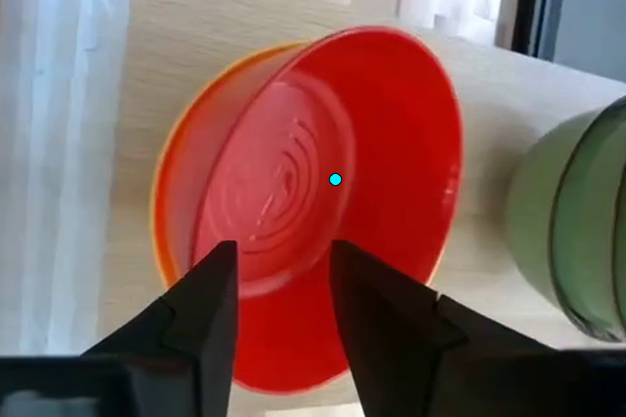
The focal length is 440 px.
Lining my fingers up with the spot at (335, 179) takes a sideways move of 2.4 centimeters right.
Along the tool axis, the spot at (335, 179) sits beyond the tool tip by 8.0 centimeters.
